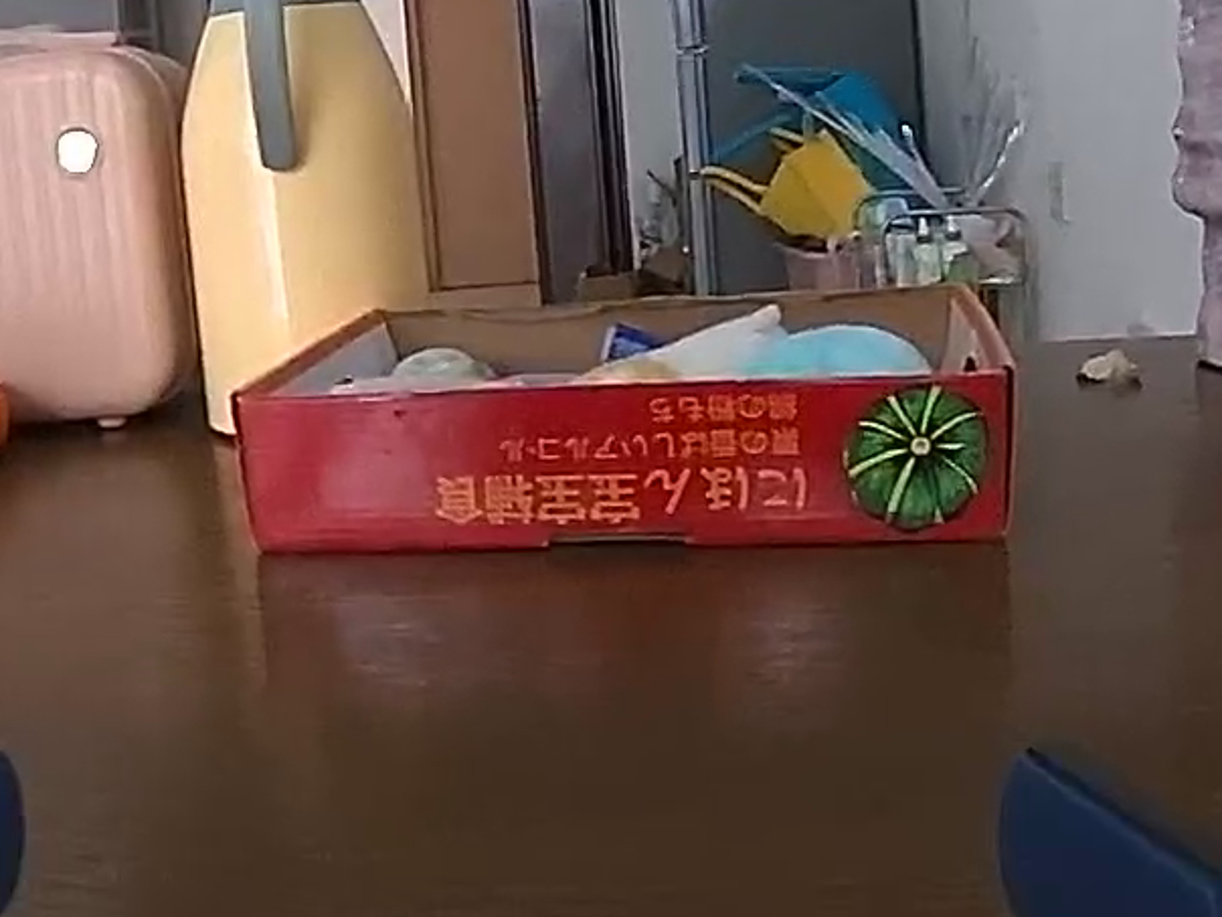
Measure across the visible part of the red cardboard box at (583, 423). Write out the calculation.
Real size ≈ 32.4 cm
Opposite edges: (238, 432), (1012, 413)
Size in pixels = sqrt((1012 - 238)^2 + (432 - 413)^2) = 774 px
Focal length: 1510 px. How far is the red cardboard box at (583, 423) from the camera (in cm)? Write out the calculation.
Distance from the camera = focal length * real size / size in pixels = 1510 * 32.4 / 774 = 63.2 cm
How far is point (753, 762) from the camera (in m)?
0.425
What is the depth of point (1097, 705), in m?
0.434
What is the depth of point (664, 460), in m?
0.612
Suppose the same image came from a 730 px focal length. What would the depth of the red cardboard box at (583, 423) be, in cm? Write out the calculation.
Distance from the camera = focal length * real size / size in pixels = 730 * 32.4 / 774 = 30.6 cm
